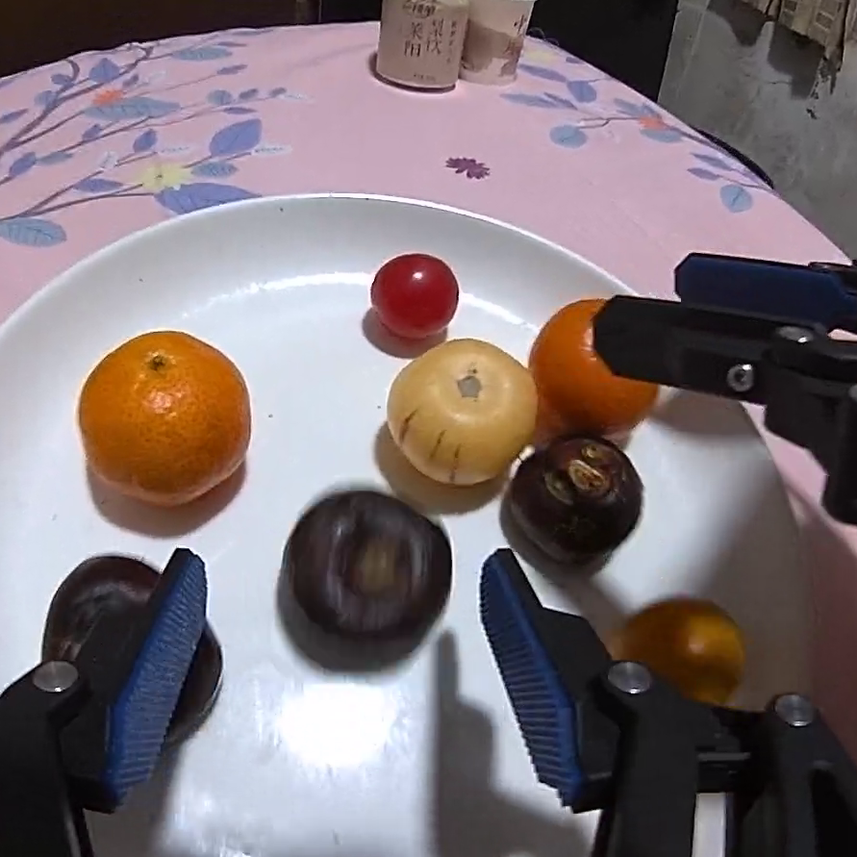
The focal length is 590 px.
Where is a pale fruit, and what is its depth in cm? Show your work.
Location: (459, 405)
Edge pixels: (418, 471), (503, 352)
Span in the image = sqrt((503 - 418)^2 + (471 - 352)^2) = 146 px
Physical span: about 4.2 cm
Distance from the camera = focal length * physical span / span in the image = 590 * 4.2 / 146 = 17.0 cm
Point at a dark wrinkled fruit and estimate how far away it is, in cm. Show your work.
Location: (368, 566)
Edge pixels: (286, 565), (451, 565)
Span in the image = 451 - 286 = 165 px
Physical span: about 4.0 cm
Distance from the camera = focal length * physical span / span in the image = 590 * 4.0 / 165 = 14.3 cm
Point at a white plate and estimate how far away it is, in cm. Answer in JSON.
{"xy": [352, 852], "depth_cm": 11.1}
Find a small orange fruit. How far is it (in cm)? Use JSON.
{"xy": [582, 396], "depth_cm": 16.7}
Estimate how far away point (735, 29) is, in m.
1.048
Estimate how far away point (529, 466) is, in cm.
16.0
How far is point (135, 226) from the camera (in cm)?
26.1
